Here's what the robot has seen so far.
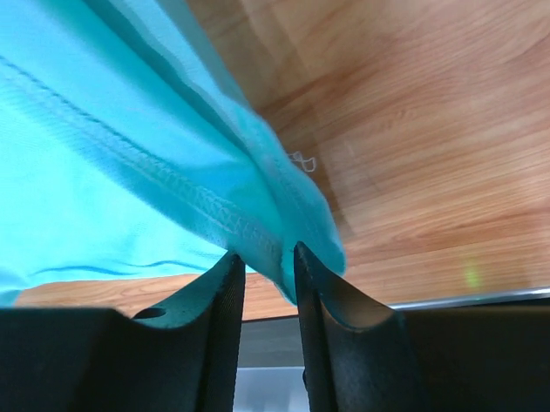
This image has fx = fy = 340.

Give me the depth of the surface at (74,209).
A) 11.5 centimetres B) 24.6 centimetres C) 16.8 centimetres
C
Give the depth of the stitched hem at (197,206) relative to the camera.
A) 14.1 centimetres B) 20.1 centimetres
A
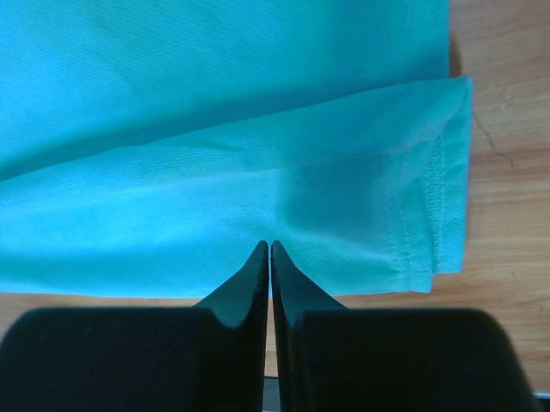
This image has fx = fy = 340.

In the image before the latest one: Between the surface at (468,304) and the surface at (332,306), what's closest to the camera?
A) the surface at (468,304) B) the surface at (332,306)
B
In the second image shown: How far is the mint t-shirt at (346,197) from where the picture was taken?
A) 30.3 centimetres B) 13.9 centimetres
B
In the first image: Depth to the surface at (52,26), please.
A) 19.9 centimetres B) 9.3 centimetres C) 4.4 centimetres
B
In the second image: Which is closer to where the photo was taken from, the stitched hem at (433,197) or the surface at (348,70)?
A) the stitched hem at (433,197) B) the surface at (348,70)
B
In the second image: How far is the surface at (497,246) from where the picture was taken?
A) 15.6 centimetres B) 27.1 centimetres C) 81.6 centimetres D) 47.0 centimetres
A
